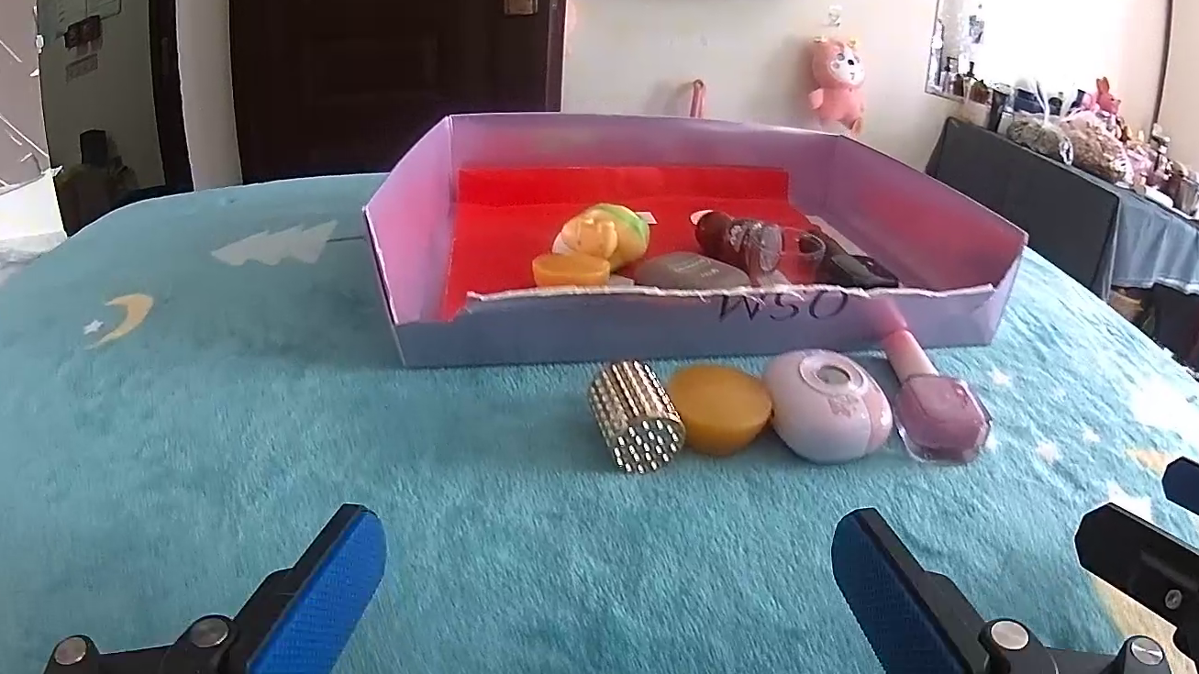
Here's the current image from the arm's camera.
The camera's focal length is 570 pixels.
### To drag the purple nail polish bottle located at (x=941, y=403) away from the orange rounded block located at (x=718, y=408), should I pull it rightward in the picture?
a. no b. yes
b

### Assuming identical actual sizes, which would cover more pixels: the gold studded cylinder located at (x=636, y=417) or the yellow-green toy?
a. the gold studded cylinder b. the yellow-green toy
a

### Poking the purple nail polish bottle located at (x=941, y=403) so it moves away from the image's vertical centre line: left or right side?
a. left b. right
a

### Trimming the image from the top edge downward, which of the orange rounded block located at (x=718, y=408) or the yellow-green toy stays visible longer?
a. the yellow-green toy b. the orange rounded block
b

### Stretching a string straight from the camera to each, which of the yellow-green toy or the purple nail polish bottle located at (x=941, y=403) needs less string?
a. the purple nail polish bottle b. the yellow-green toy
a

